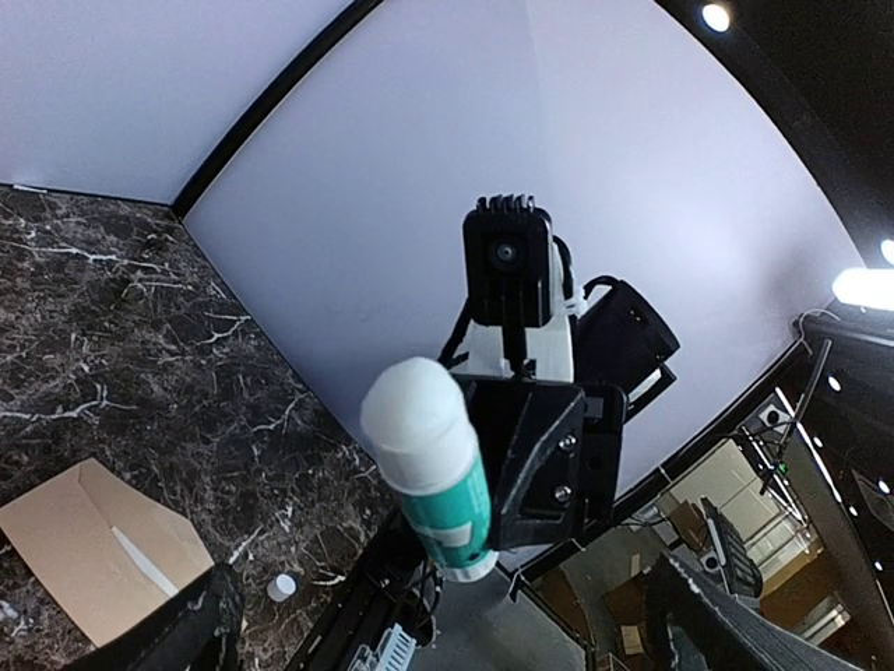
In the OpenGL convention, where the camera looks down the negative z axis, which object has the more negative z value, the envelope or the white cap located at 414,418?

The envelope

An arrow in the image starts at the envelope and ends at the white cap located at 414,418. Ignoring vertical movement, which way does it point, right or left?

Right

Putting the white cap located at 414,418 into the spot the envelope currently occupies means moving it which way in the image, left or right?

Left

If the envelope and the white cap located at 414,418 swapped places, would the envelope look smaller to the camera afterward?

No

